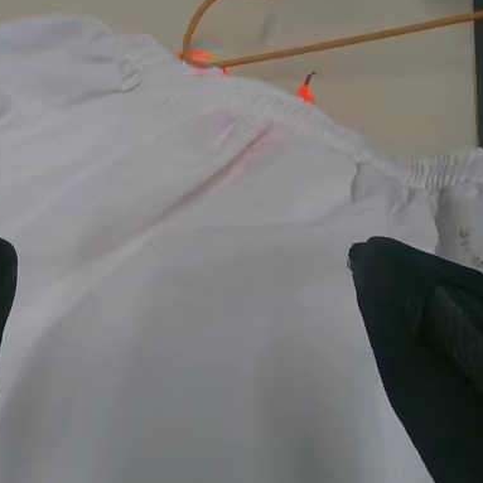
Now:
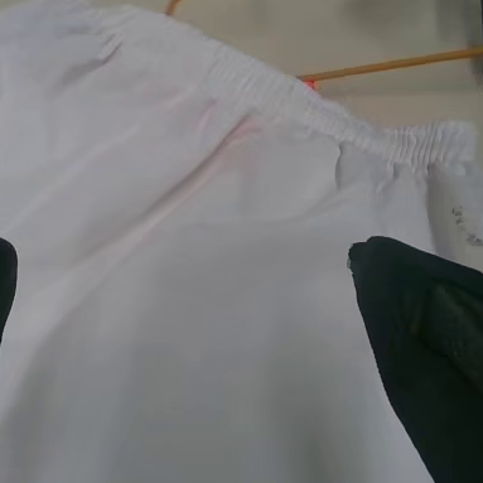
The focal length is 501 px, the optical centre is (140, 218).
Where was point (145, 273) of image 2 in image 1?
[149, 282]
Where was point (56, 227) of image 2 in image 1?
[59, 234]
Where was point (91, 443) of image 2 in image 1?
[93, 455]
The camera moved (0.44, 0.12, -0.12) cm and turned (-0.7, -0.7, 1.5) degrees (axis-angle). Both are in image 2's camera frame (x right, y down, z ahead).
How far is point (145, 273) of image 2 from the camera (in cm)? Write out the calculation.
Match in image 1: (149, 282)
Lens distortion: small
Without the rotation = (149, 282) rotated by (0.7, 0.7, -1.5) degrees = (157, 275)
Disparity in x = 157 − 145 = 12 px
Pixels from centre = 157 − 140 = 17 px
Depth = (focal length × move right − pixels from centre × move ahead) ÷ disparity = (501 × 0.44 − 17 × (-0.12)) ÷ 12 = (220.44 − (-2.04)) ÷ 12 = 222.48 ÷ 12 = 18.5 cm
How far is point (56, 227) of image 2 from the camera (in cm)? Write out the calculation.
Match in image 1: (59, 234)
Lens distortion: small
Without the rotation = (59, 234) rotated by (0.7, 0.7, -1.5) degrees = (66, 230)
Disparity in x = 66 − 56 = 10 px
Pixels from centre = 66 − 140 = -74 px
Depth = (focal length × move right − pixels from centre × move ahead) ÷ disparity = (501 × 0.44 − (-74) × (-0.12)) ÷ 10 = (220.44 − 8.88) ÷ 10 = 211.56 ÷ 10 = 21.2 cm
